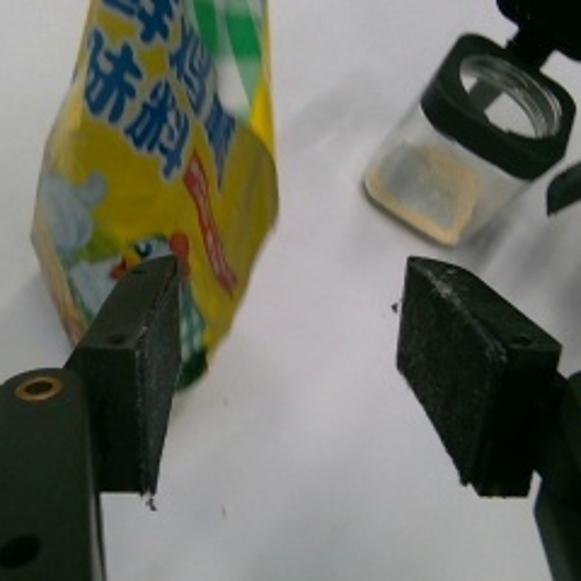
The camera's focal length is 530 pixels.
- The jar doesn't move. Which way, right or left, does the pouch need to travel in the image to reach it?
= right
- Can you tell me if the jar is narrow enough for a gripper that opens to 4 centimeters? (Y/N)
= N
- Is the pouch farther from the camera or closer to it than the jar?
= closer
